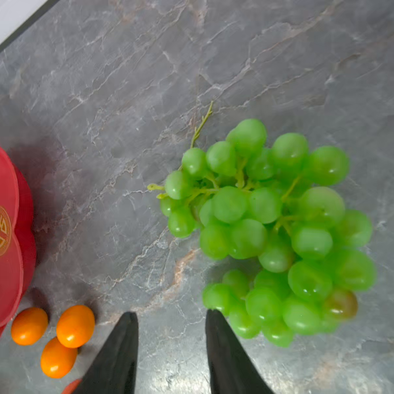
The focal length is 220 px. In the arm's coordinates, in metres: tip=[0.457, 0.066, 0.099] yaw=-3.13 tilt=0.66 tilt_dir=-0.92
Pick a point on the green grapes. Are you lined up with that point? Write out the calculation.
Green grapes: at (269, 218)
Where the gripper would land, going straight down: (215, 270)
Error right in the picture ~ 0.040 m
Error up in the picture ~ 0.041 m
Picture right, in the arm's axes = (cos(yaw), sin(yaw)) = (cos(-3.13), sin(-3.13)) = (-1.000, -0.012)
Picture up, in the arm's axes = (-sin(yaw), cos(yaw)) = (0.012, -1.000)
Move = error right * picture right + error up * picture up = 0.040 * (-1.000, -0.012) + 0.041 * (0.012, -1.000) = (-0.040, -0.041) m
New position = tip + move = (0.457, 0.066) + (-0.040, -0.041) = (0.417, 0.025) m
Distance to move = sqrt((-0.040)**2 + (-0.041)**2) = 0.057 m
Lined up (within 0.02 m)? 0.057 >= 0.02, so no
